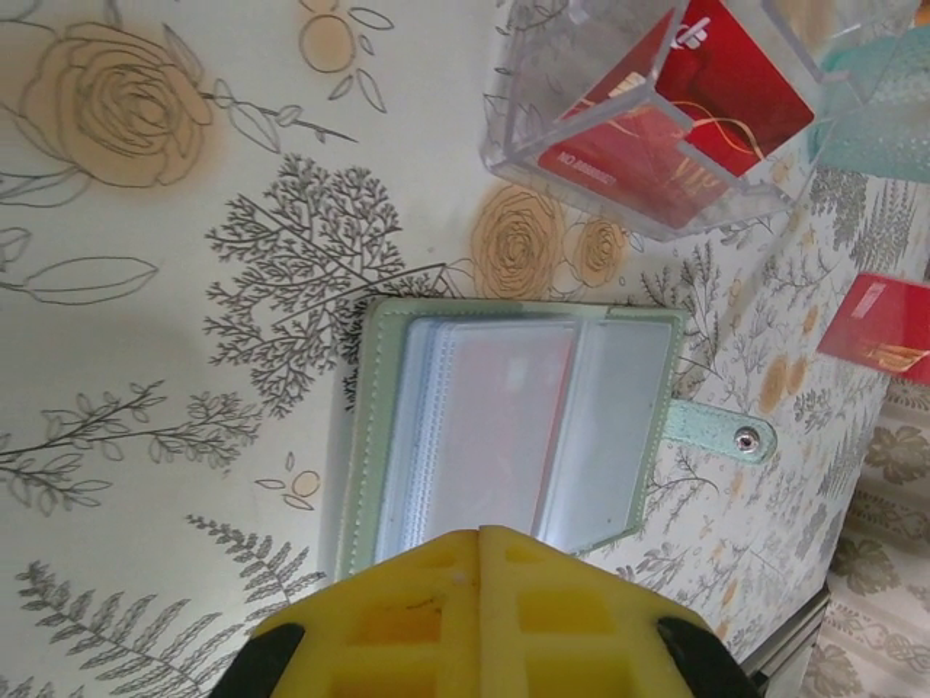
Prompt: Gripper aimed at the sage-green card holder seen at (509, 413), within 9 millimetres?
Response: No

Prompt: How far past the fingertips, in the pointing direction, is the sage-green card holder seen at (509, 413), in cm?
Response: 7.6 centimetres

